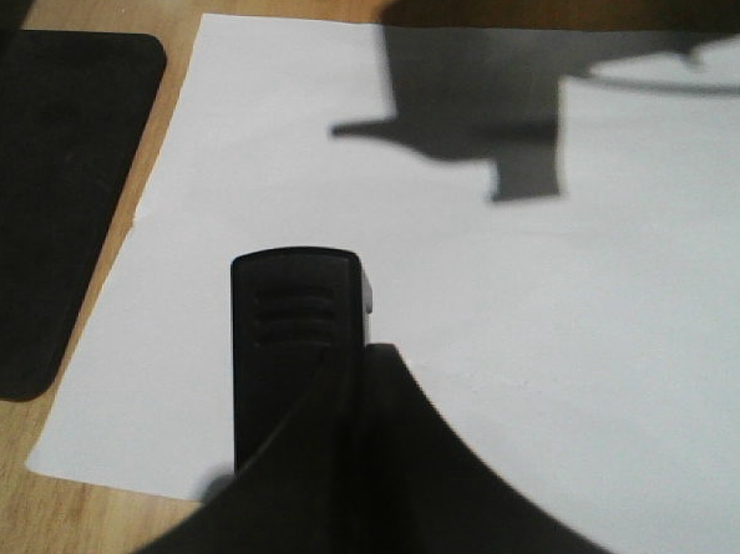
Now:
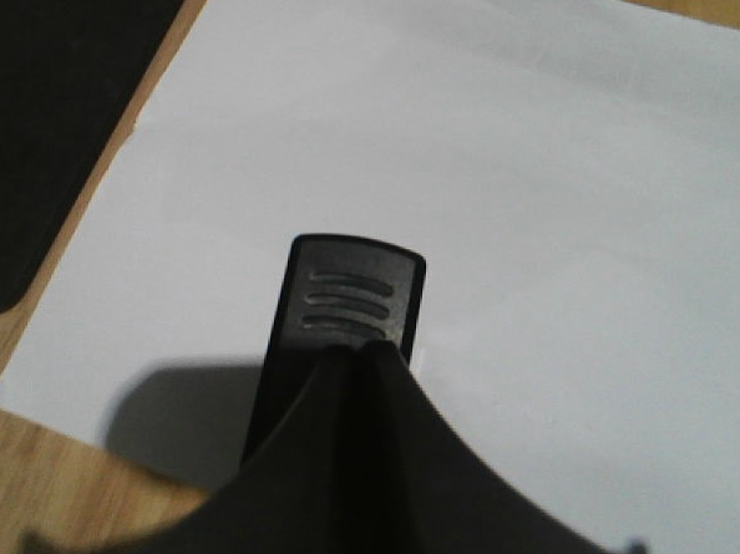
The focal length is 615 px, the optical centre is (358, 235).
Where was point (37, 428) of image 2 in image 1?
[82, 488]
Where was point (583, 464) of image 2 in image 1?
[556, 412]
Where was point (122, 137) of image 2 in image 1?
[122, 229]
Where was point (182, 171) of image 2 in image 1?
[173, 242]
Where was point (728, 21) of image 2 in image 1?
[603, 27]
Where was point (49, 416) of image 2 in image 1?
[92, 471]
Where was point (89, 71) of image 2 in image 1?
[82, 178]
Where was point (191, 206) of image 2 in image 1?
[185, 269]
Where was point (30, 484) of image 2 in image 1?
[85, 535]
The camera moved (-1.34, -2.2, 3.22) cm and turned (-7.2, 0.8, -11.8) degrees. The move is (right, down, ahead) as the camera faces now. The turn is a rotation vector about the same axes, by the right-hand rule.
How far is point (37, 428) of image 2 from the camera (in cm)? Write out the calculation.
Same point in image 1: (82, 488)
Lens distortion: small
Without the rotation = (82, 488) rotated by (7.2, -0.8, 11.8) degrees = (45, 344)
Disparity in y = 344 - 428 = -84 px
Pixels from centre = 344 - 235 = 109 px
Depth = (focal length * move down - pixels from centre * move ahead) / disparity = (615 * (-2.2) - 109 * 3.22) / (-84) = (-1353 - 350.98) / (-84) = -1703.98 / (-84) = 20.3 cm
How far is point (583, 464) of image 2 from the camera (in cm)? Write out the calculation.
Same point in image 1: (556, 412)
Lens distortion: small
Without the rotation = (556, 412) rotated by (7.2, -0.8, 11.8) degrees = (510, 365)
Disparity in y = 365 - 464 = -99 px
Pixels from centre = 365 - 235 = 130 px
Depth = (focal length * move down - pixels from centre * move ahead) / disparity = (615 * (-2.2) - 130 * 3.22) / (-99) = (-1353 - 418.6) / (-99) = -1771.6 / (-99) = 17.9 cm
